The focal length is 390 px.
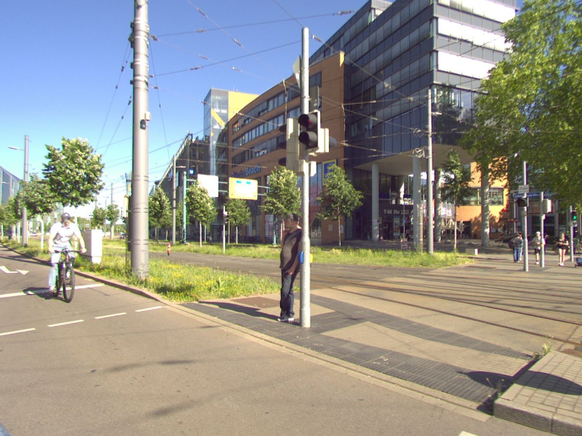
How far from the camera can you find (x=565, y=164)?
26652mm

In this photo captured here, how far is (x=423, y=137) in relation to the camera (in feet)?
76.3

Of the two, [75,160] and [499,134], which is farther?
[499,134]

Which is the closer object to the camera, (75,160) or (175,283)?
(175,283)

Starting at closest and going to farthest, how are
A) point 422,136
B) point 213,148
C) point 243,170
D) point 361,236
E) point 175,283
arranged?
point 175,283
point 422,136
point 361,236
point 243,170
point 213,148

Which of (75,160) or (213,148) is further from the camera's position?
(213,148)

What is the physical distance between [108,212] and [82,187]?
156 ft

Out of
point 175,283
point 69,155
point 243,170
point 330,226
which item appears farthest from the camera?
point 243,170

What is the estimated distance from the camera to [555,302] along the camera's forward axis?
9.42 meters

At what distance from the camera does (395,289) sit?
11.3 metres

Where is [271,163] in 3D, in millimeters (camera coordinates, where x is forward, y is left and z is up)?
(60446, 2997, 8082)

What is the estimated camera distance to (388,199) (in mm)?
52031

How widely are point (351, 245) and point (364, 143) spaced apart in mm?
12597

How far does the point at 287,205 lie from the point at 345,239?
23.7 metres

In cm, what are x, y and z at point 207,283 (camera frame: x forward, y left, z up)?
(1170, 245, -189)

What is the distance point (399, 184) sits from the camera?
58196 mm

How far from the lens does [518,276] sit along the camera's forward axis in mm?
15300

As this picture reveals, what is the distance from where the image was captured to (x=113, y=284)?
10882 mm

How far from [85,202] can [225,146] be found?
61.0 meters

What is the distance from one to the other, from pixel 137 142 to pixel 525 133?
103 feet

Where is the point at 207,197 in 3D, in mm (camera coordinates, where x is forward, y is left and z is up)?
(36687, 7695, 1805)

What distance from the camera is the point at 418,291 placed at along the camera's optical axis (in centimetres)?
1118

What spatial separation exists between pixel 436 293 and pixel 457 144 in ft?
80.9
